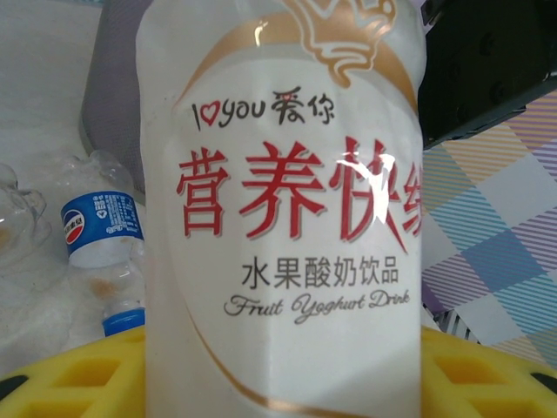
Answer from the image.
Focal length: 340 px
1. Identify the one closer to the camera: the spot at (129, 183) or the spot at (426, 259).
From the camera's viewpoint, the closer of the spot at (129, 183) and the spot at (426, 259) is the spot at (129, 183).
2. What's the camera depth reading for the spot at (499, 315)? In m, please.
The spot at (499, 315) has a depth from the camera of 0.594 meters.
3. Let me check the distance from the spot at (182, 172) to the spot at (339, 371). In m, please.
Measured point to point, the spot at (182, 172) and the spot at (339, 371) are 0.039 meters apart.
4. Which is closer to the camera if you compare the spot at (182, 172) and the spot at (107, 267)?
Comparing the spot at (182, 172) with the spot at (107, 267), the nearer to the camera is the spot at (182, 172).
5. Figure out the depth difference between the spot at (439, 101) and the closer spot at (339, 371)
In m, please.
From the camera, the spot at (439, 101) is more distant than the spot at (339, 371) by 0.075 meters.
